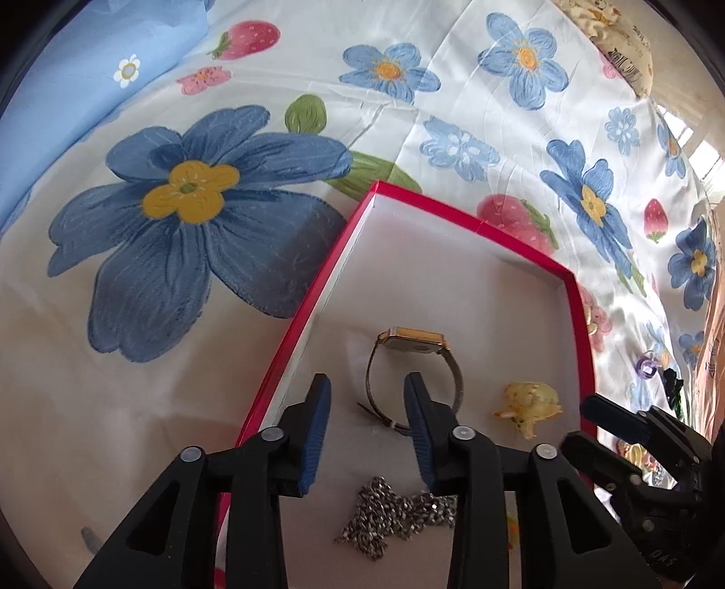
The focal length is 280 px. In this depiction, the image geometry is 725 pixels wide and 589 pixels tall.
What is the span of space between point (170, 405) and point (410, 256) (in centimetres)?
19.0

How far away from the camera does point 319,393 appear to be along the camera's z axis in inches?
4.09

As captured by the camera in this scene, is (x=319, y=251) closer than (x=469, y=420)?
No

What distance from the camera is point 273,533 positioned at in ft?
0.145

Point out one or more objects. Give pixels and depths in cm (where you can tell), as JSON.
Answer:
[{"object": "red-rimmed box", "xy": [317, 289], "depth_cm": 15.4}, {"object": "silver chain", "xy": [398, 512]}, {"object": "gold watch", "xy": [414, 344], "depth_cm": 15.8}]

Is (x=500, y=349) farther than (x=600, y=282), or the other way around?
(x=600, y=282)

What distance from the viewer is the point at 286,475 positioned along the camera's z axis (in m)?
0.066

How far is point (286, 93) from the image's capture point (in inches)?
10.04

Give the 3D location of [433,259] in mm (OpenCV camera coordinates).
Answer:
(52, -40, 215)

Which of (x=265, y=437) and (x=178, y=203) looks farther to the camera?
(x=178, y=203)

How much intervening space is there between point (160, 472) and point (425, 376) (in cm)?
16.1

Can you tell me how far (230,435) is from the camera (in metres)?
0.117

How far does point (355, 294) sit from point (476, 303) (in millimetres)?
95

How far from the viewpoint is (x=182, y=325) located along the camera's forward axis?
13.3 cm

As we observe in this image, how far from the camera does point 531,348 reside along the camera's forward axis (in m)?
0.195

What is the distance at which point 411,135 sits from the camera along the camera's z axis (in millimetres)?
286

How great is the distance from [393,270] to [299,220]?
0.076 meters

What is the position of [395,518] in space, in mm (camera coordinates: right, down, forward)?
(15, 108, 116)
